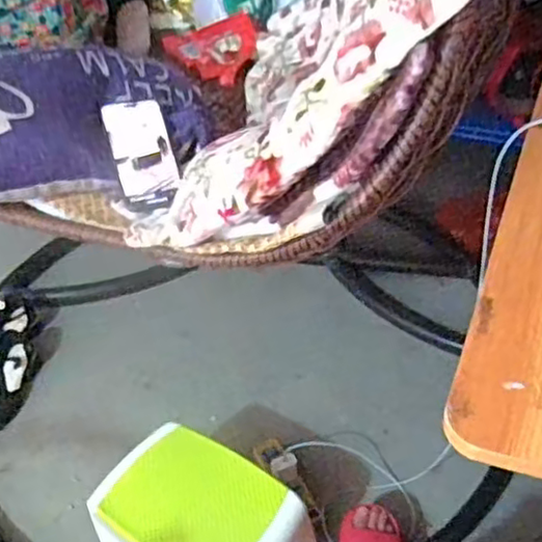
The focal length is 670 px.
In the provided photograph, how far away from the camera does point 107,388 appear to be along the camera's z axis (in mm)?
1369

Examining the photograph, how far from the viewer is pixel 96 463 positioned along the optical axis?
1.249 m

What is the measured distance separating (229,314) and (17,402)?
1.542 feet

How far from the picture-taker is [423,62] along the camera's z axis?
64.5cm

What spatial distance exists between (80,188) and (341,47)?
0.387m

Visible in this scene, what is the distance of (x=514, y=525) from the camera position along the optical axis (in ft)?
3.277

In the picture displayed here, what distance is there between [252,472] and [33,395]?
0.595 m

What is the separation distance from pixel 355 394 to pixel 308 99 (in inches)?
30.89

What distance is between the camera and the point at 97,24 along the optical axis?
1196 millimetres

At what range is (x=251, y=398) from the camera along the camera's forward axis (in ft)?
4.529

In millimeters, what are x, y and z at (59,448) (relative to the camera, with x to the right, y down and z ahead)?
(-399, 341, 1267)

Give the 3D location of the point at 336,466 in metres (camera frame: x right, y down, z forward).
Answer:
(0.114, 0.342, 1.125)

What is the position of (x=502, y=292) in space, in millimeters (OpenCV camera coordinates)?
(196, 21, 567)

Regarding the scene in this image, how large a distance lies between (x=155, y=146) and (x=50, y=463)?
25.87 inches

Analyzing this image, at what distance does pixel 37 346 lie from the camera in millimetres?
1416

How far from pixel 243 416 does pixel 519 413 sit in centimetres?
85.4

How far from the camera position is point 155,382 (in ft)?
4.589

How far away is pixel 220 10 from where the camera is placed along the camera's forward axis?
1.346 m
